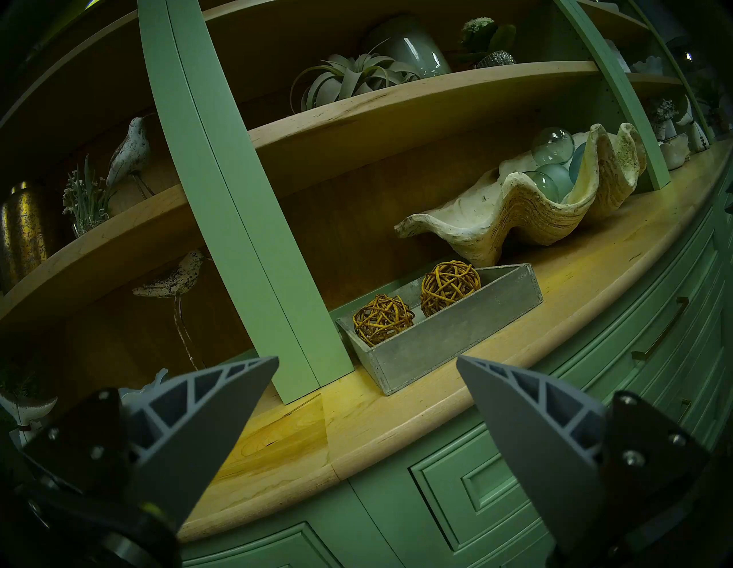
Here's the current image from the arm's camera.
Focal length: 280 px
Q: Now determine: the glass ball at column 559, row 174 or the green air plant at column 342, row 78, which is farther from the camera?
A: the glass ball
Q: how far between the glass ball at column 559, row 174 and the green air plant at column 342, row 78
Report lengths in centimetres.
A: about 47.4cm
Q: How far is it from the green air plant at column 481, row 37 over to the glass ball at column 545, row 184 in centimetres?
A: about 35.8cm
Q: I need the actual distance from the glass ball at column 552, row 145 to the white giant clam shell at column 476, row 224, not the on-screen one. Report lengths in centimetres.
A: about 25.7cm
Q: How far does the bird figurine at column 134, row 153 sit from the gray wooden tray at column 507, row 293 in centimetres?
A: about 60.3cm
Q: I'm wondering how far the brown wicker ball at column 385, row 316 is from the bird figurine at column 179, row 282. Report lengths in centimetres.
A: about 44.5cm
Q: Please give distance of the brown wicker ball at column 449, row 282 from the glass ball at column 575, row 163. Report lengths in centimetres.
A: about 39.2cm
